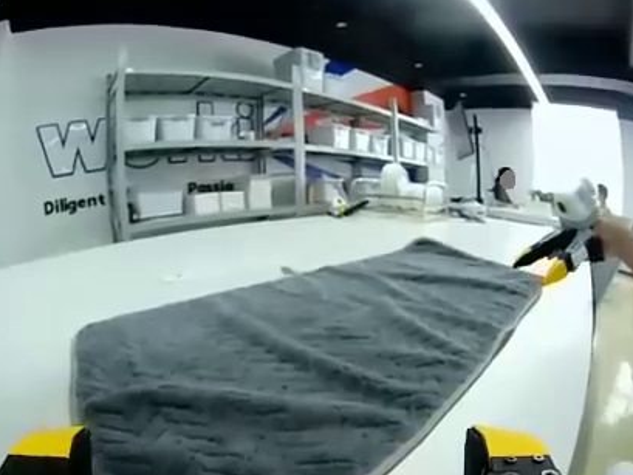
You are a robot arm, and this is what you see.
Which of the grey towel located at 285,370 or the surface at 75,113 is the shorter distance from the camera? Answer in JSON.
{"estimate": "grey towel located at 285,370"}
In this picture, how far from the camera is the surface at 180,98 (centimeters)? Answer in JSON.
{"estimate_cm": 262.4}
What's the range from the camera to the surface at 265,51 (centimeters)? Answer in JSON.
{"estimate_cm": 320.0}
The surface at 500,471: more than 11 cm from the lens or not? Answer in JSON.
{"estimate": false}
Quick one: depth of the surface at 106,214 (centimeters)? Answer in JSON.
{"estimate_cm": 225.9}
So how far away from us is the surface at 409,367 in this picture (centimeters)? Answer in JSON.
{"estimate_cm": 25.3}
